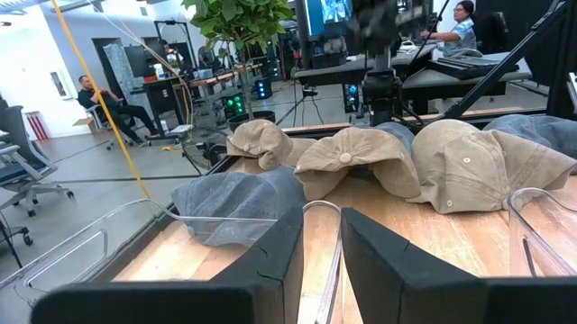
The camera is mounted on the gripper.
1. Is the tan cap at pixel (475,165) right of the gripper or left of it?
right
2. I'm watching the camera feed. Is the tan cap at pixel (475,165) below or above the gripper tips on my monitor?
above
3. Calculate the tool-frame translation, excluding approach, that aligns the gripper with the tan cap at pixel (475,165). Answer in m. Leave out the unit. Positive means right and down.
[0.238, 0.078]
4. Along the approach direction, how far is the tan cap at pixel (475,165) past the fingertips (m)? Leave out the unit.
0.272
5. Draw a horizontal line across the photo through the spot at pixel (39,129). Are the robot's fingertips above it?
no
